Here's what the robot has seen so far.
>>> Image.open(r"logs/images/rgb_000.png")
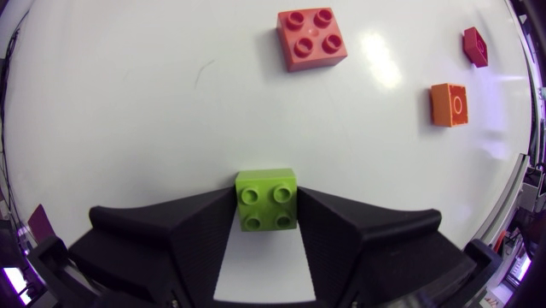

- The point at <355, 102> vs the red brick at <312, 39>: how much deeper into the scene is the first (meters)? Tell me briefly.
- Something like 0.021 m.
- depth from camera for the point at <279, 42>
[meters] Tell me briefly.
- Around 0.107 m.
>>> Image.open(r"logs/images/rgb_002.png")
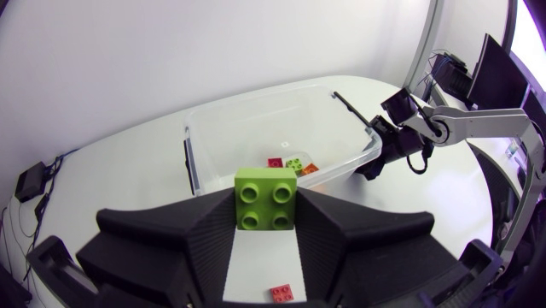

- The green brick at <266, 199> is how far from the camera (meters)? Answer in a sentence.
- It's 0.094 m away.
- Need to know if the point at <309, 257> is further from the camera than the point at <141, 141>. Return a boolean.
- false
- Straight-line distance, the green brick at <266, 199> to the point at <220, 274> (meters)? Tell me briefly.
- Straight line: 0.044 m.
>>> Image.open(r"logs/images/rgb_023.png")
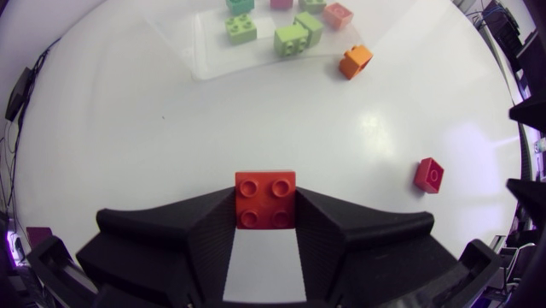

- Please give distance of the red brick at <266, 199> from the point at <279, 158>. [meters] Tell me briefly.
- Approximately 0.090 m.
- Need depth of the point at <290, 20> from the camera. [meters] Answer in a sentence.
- It's about 0.143 m away.
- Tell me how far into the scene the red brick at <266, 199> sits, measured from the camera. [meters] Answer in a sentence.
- The red brick at <266, 199> sits about 0.095 m away.
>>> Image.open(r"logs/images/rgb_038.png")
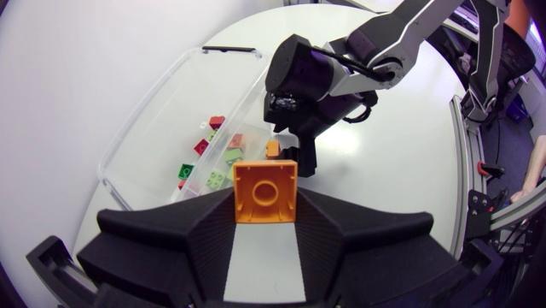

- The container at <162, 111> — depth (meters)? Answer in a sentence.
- Its depth is about 0.304 m.
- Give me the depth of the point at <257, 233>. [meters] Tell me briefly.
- Around 0.301 m.
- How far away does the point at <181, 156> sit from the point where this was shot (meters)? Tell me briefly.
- Approximately 0.371 m.
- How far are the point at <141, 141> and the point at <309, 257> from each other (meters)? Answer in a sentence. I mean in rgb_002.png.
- That's roughly 0.574 m.
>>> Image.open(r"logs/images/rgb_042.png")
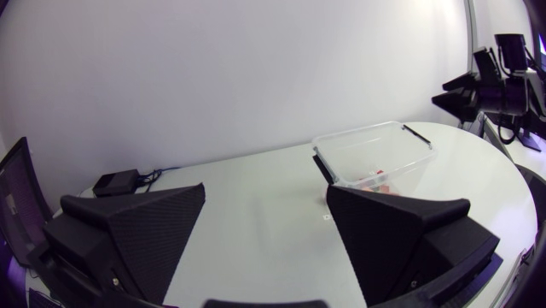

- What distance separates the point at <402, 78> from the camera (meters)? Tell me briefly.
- Roughly 0.721 m.
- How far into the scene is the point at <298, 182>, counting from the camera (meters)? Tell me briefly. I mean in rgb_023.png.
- Approximately 0.178 m.
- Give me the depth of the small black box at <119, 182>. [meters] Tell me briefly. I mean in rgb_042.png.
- Looks like 0.617 m.
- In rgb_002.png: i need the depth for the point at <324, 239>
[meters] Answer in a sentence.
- The point at <324, 239> sits about 0.054 m away.
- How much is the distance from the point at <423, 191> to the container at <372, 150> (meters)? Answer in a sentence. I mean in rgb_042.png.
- I get 0.227 m.
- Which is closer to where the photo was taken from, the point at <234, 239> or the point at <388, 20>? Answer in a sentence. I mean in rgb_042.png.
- That would be the point at <234, 239>.
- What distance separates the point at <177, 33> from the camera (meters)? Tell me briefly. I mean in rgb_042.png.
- Somewhere near 0.528 m.
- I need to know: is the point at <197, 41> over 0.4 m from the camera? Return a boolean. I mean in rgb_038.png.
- true
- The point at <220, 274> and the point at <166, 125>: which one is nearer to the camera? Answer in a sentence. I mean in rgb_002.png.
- The point at <220, 274> is closer.
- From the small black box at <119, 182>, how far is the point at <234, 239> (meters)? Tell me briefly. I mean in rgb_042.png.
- Looks like 0.564 m.
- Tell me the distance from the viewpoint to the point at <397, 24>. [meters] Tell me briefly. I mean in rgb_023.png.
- About 0.239 m from the camera.
